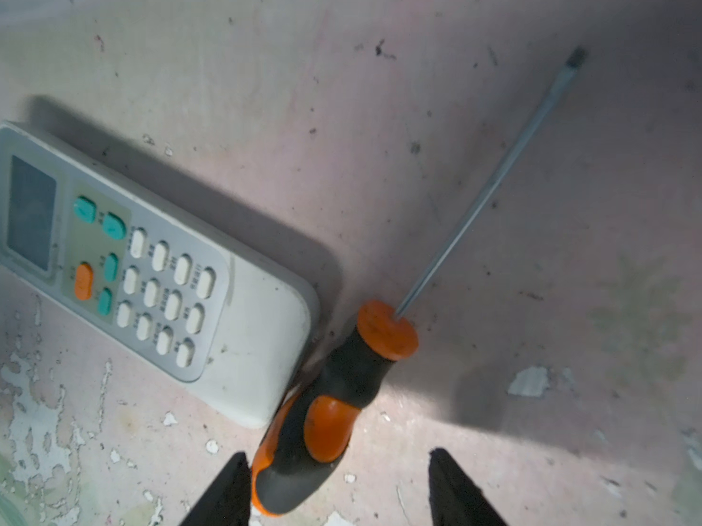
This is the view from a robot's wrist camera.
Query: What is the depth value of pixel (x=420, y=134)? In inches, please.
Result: The camera is 3.7 inches from pixel (x=420, y=134).
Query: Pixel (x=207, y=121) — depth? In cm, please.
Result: Pixel (x=207, y=121) sits about 10.7 centimeters away.
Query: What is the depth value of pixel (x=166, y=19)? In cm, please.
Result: About 10.5 centimeters.
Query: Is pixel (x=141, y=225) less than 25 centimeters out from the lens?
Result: yes
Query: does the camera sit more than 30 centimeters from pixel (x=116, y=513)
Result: no
